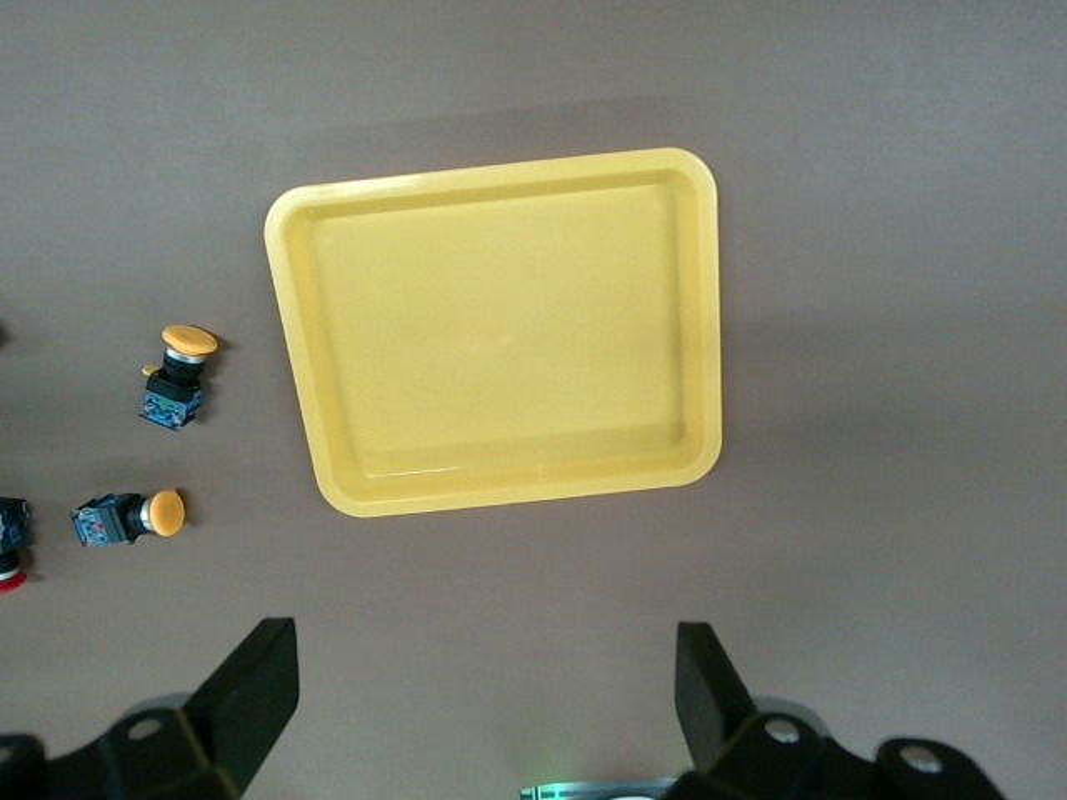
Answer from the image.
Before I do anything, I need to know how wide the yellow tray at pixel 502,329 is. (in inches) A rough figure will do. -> My estimate is 13 inches.
